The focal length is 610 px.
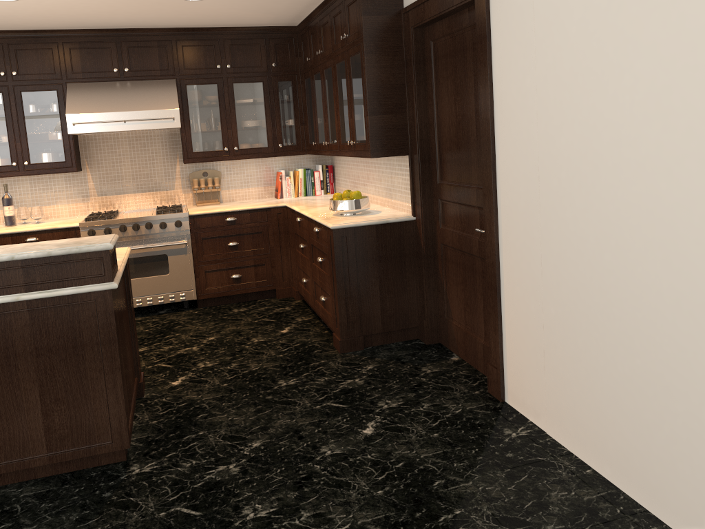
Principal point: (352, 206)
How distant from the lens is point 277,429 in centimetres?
320

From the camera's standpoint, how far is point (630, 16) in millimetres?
2179

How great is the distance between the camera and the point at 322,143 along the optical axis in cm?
549

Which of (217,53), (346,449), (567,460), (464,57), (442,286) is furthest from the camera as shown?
(217,53)

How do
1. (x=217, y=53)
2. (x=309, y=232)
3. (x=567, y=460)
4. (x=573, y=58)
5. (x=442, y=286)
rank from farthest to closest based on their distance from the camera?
(x=217, y=53) → (x=309, y=232) → (x=442, y=286) → (x=567, y=460) → (x=573, y=58)

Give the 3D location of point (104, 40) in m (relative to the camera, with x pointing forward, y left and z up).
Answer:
(5.45, 2.22, 1.49)

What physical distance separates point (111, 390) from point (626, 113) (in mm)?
2536

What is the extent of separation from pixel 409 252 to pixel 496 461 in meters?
1.80

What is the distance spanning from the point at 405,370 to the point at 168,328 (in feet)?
7.37

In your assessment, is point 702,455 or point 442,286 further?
point 442,286

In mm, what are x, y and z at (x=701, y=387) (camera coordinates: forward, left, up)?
(2041, -1171, -606)

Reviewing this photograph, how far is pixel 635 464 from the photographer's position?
2.39 m

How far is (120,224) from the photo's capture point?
5300 millimetres

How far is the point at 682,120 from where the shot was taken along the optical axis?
2.01m

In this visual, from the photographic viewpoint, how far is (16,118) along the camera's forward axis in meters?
5.30

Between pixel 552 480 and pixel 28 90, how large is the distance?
5.07 m

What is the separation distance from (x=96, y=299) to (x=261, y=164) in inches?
141

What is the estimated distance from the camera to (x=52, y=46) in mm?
5335

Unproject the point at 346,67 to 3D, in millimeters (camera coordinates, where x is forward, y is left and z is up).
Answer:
(4537, 44, 1044)

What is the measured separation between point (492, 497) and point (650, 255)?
46.0 inches

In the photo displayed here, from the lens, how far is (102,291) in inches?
110

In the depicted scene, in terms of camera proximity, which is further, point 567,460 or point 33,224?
point 33,224

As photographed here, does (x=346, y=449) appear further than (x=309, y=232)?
No
